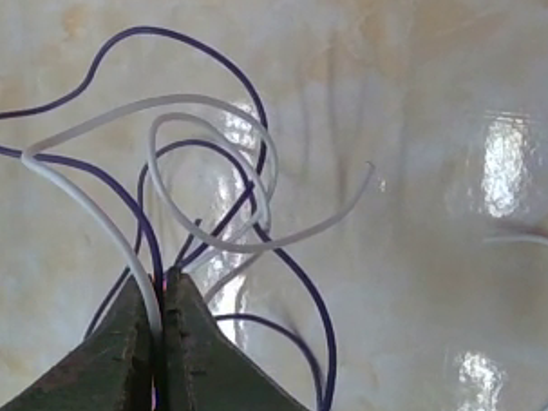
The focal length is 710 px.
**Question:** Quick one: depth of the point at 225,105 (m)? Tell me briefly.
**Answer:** It's about 0.233 m away.

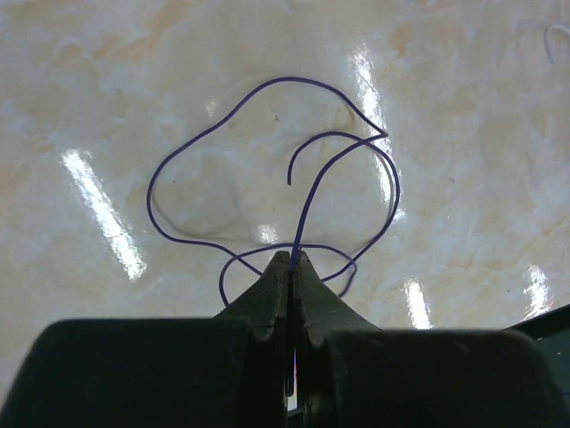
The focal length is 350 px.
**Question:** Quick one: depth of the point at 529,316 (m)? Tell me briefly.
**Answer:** It's about 0.249 m away.

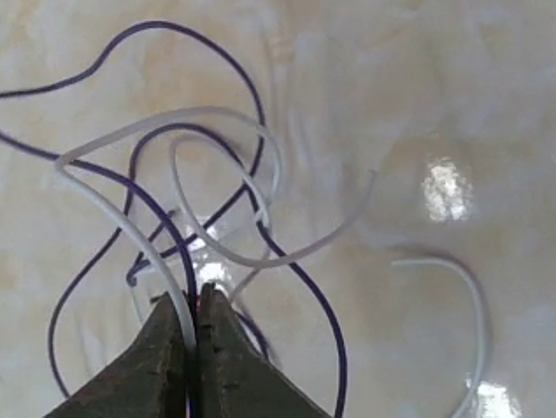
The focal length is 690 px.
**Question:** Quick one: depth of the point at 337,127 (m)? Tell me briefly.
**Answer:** It's about 0.204 m away.

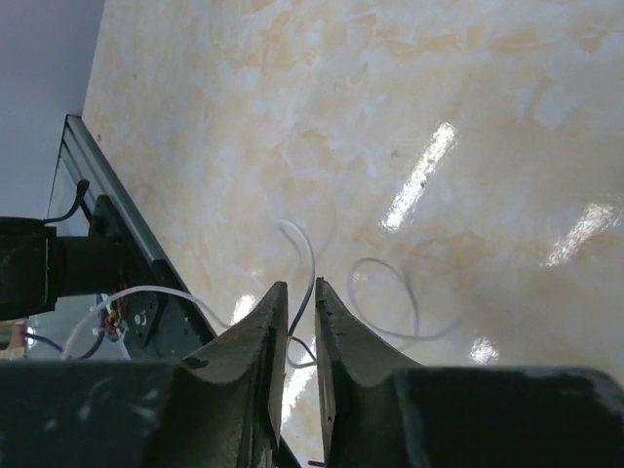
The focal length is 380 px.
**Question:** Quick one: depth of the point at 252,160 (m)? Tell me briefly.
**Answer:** It's about 0.279 m away.

